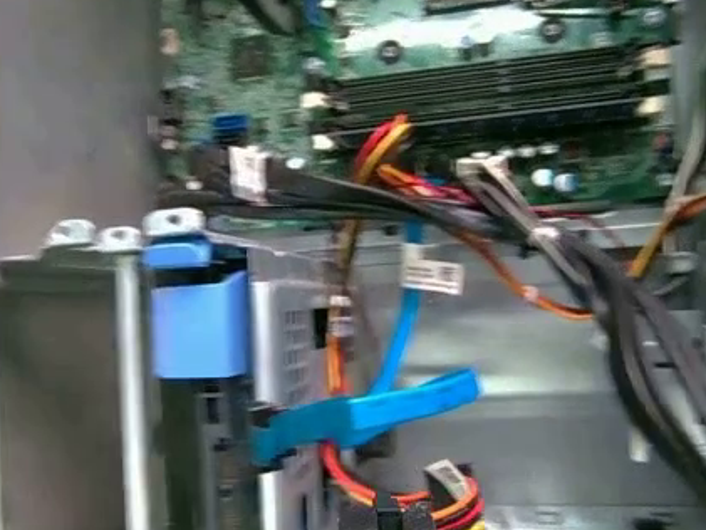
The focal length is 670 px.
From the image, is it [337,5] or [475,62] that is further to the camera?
[337,5]

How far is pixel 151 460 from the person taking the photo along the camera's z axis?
192mm

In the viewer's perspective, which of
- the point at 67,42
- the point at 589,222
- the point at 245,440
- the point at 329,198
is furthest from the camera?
the point at 589,222

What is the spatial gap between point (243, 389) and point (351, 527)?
0.063m

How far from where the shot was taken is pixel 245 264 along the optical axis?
0.200m

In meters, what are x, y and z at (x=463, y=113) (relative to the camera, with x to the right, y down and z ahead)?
(0.050, -0.068, 0.301)

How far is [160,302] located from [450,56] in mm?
195

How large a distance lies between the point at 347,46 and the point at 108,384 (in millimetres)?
194

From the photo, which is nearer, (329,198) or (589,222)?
(329,198)

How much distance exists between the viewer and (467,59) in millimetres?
313

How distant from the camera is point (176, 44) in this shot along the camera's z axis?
13.62 inches

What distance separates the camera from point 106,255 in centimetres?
20.3

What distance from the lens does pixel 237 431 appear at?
190 millimetres

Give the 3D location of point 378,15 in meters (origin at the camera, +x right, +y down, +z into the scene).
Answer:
(0.012, -0.120, 0.324)

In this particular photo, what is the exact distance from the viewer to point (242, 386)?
0.193m

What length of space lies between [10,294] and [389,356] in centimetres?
14.3

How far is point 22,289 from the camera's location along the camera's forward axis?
0.759ft
